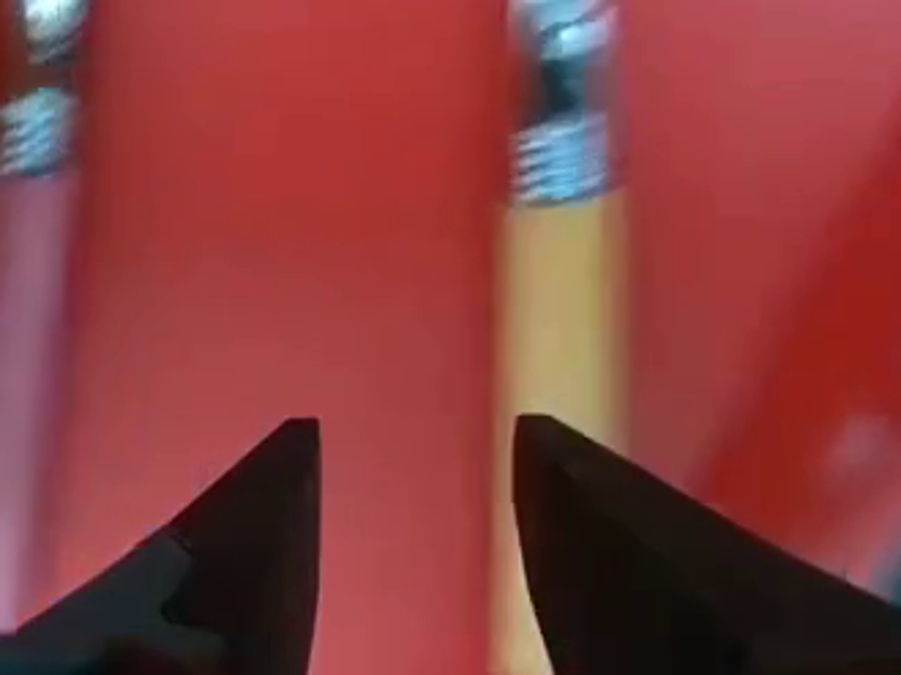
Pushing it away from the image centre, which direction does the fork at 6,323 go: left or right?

left

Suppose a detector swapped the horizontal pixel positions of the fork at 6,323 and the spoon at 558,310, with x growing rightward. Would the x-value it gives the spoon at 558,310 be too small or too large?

too small

